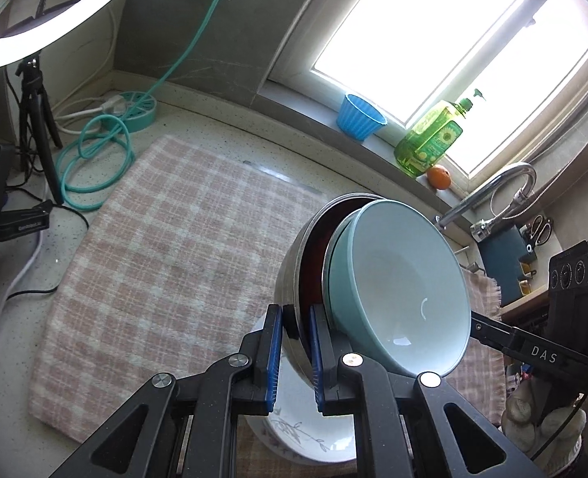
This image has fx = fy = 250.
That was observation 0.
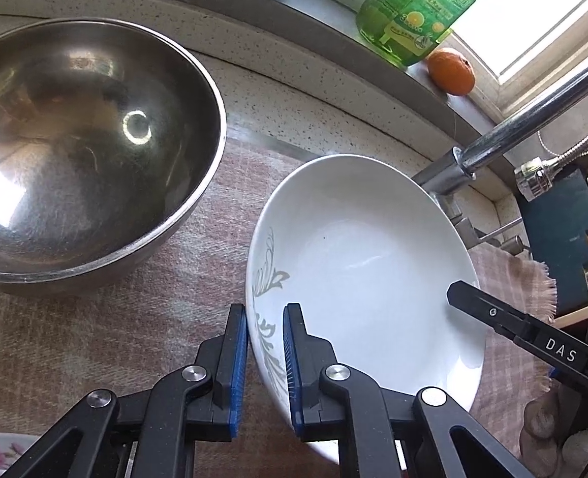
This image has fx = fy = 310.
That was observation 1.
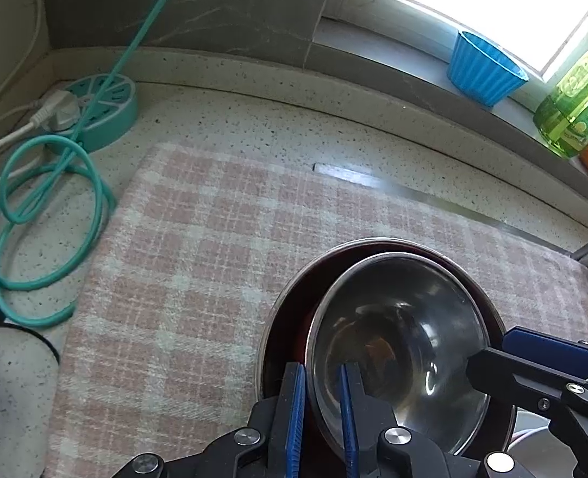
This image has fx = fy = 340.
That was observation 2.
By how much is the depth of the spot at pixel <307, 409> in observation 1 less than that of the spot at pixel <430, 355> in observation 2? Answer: 94 millimetres
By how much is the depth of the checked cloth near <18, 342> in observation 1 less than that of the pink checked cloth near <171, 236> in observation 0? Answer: 172 millimetres
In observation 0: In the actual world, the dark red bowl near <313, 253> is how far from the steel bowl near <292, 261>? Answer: around 12 millimetres
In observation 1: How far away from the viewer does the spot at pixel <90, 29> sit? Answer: around 109 millimetres
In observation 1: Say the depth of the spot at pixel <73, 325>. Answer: around 118 millimetres
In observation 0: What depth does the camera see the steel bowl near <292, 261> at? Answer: around 121 millimetres
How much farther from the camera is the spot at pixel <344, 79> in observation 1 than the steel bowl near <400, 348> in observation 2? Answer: 154 millimetres
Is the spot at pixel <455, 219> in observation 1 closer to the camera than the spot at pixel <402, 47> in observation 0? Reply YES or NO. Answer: YES
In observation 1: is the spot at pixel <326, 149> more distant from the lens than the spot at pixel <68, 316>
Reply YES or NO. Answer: YES
